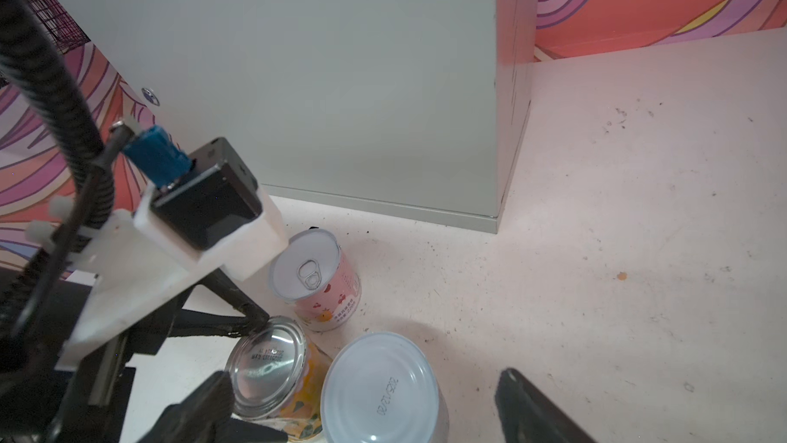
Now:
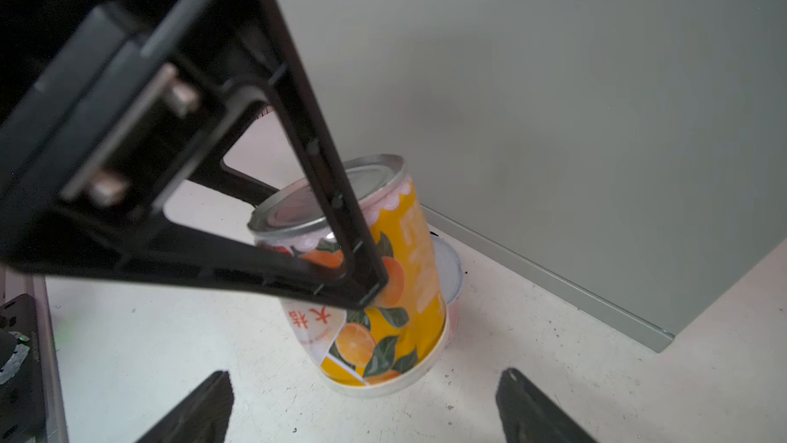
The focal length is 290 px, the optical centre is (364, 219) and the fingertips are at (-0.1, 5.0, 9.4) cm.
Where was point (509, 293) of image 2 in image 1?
[398, 234]
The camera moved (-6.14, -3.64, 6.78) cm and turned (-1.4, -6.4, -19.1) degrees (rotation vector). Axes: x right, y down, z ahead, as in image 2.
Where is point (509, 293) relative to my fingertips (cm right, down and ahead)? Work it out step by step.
Same point in image 1: (398, 234)
Lens distortion: small
With the camera's turn undone = (398, 234) rotated by (1.4, 6.4, 19.1) degrees = (425, 243)
Parallax in x = 425 - 509 = -84 px
Pixels from centre = 425 - 364 = 61 px
Depth = (focal length × move right - pixels from centre × move ahead) / parallax = (290 × (-6.14) - 61 × 6.78) / (-84) = (-1780.6 - 413.58) / (-84) = -2194.18 / (-84) = 26.1 cm
Right of the camera ≈ 13.1 cm
Down from the camera ≈ 6.2 cm
From the fingertips = (right, down, depth) - fingertips = (13.1, 6.2, 26.1) - (-0.1, 5.0, 9.4) = (13.2, 1.2, 16.7) cm
Between the fingers? no
